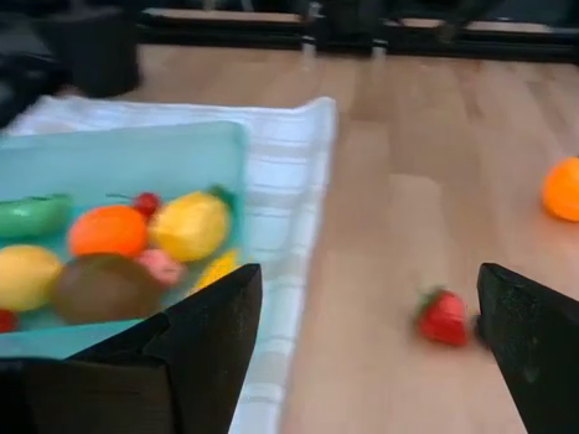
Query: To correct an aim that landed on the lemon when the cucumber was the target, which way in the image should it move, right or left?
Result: left
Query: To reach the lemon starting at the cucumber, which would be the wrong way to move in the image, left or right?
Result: left
